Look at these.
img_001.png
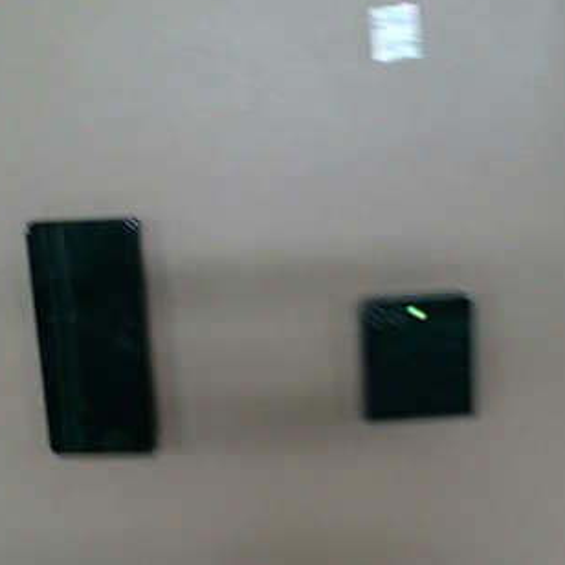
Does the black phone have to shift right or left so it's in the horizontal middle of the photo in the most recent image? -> Right
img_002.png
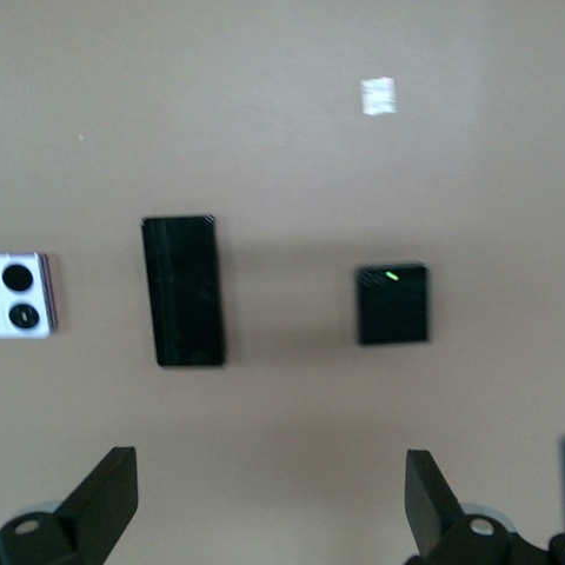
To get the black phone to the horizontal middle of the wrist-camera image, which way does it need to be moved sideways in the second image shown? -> Right
